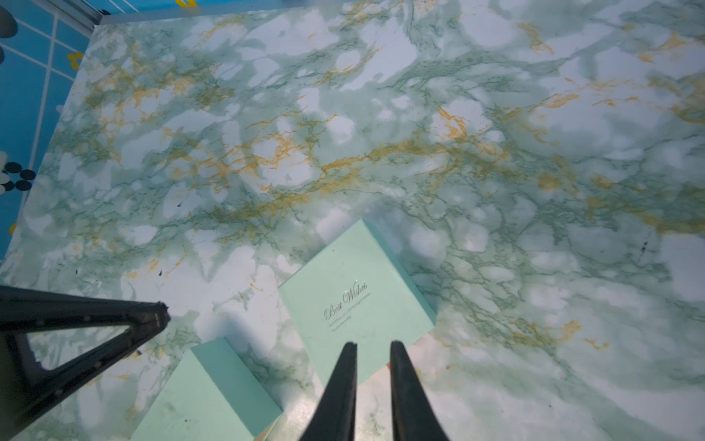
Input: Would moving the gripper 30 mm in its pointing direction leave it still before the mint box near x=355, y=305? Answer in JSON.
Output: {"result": true}
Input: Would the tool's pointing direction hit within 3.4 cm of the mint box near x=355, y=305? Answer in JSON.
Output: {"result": false}
